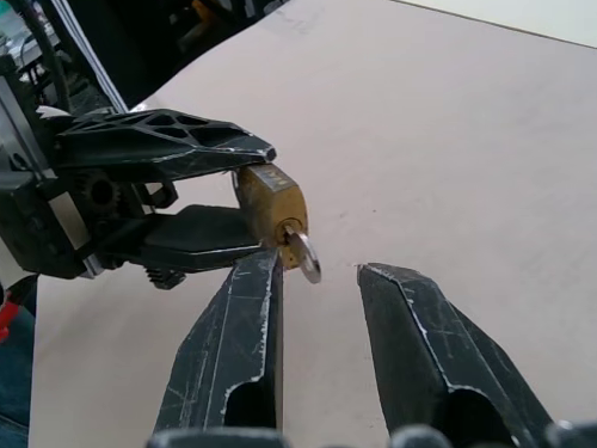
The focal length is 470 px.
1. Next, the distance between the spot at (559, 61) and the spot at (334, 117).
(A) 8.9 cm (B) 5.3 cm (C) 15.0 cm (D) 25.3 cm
(C)
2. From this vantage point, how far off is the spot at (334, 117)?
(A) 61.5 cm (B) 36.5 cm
(B)
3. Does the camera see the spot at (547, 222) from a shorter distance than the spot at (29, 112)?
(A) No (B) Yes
(A)
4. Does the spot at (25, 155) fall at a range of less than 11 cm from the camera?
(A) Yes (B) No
(B)
